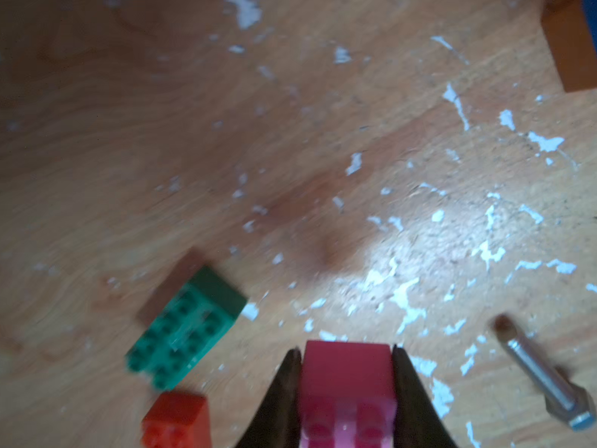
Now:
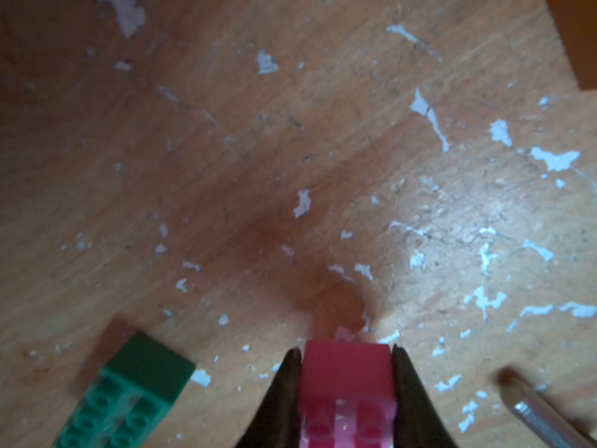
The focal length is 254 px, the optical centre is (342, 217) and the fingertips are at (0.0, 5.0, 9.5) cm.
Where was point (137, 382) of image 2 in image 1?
[210, 299]
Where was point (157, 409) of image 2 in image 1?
[222, 325]
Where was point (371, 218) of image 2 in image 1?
[405, 179]
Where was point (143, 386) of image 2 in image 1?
[215, 302]
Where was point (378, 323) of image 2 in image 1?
[403, 269]
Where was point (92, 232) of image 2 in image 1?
[185, 176]
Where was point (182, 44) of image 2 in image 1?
[282, 37]
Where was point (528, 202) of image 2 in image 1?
[525, 175]
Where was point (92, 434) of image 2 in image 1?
[166, 343]
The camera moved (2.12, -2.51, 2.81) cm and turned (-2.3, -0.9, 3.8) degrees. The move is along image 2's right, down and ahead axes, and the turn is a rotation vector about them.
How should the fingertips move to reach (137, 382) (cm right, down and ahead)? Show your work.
Same point in image 1: (210, 299)
Lens distortion: small
Corrected for the turn = (210, 299) rotated by (2.3, 0.9, -3.8) degrees = (222, 296)
Shift in y = 296 - 382 = -86 px
Pixels from centre = 296 - 217 = 79 px
Depth = (focal length · move down - pixels from centre · move ahead) / shift = (254 · (-2.51) - 79 · 2.81) / (-86) = (-637.54 - 221.99) / (-86) = -859.53 / (-86) = 10.0 cm
Right of the camera ≈ -8.1 cm
Down from the camera ≈ 6.1 cm
Offset = (right, down, depth) - fingertips = (-8.1, 6.1, 10.0) - (0.0, 5.0, 9.5) = (-8.1, 1.1, 0.5) cm
Between the fingers? no
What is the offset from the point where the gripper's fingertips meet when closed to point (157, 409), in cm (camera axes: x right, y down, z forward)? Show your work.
Same point in image 1: (222, 325)
Lens distortion: small
Corrected for the turn = (222, 325) rotated by (2.3, 0.9, -3.8) degrees = (236, 320)
Shift in y = 320 - 409 = -89 px
Pixels from centre = 320 - 217 = 103 px
Depth = (focal length · move down - pixels from centre · move ahead) / shift = (254 · (-2.51) - 103 · 2.81) / (-89) = (-637.54 - 289.43) / (-89) = -926.97 / (-89) = 10.4 cm
Right of the camera ≈ -7.6 cm
Down from the camera ≈ 7.4 cm
Offset = (right, down, depth) - fingertips = (-7.6, 7.4, 10.4) - (0.0, 5.0, 9.5) = (-7.6, 2.4, 0.9) cm
Between the fingers? no
